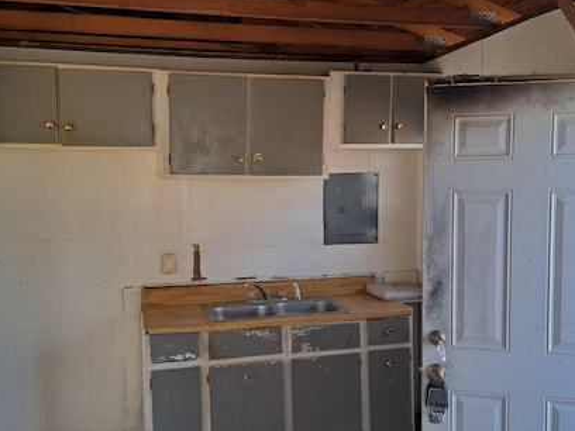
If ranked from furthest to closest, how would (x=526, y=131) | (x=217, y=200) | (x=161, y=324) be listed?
(x=217, y=200), (x=161, y=324), (x=526, y=131)

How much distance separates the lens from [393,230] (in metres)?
3.84

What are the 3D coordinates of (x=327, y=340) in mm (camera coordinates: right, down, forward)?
(233, 724, 3168)

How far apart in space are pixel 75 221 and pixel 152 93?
93cm

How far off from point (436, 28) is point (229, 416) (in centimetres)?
244

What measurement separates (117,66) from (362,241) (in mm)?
1941

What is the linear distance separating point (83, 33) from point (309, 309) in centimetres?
212

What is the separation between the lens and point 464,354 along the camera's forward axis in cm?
207

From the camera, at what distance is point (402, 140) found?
3.43m

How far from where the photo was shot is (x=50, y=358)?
11.0 ft

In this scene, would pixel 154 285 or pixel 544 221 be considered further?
pixel 154 285

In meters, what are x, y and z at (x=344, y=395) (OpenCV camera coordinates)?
(0.33, 1.05, 3.20)

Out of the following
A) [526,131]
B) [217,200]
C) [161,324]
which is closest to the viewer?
[526,131]

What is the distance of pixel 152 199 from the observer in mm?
3428

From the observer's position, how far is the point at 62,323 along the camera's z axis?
3355 millimetres

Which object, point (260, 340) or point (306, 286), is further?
point (306, 286)

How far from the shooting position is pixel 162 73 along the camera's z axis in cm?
315

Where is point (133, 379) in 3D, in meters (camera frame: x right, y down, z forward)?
(-0.98, 1.04, 3.46)

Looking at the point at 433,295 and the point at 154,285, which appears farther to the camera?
the point at 154,285

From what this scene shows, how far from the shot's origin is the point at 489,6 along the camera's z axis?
2588 mm

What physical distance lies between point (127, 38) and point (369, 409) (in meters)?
2.59

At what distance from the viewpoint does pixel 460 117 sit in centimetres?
204

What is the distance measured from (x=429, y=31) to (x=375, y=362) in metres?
1.94
